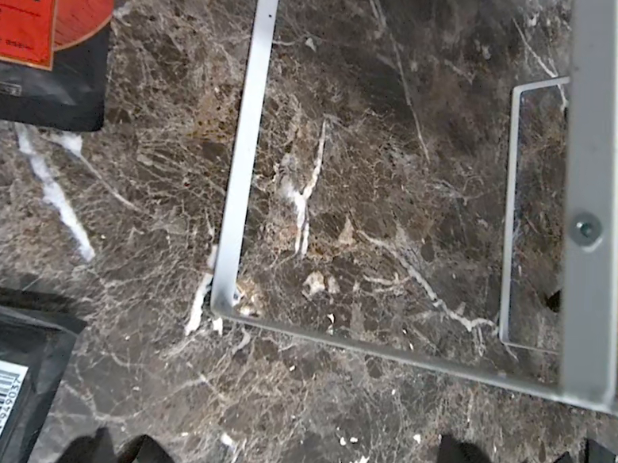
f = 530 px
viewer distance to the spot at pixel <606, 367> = 126 millimeters.
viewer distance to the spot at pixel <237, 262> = 250 millimeters.
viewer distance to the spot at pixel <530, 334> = 483 millimeters.
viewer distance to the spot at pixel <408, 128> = 351 millimeters.
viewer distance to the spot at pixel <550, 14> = 522 millimeters.
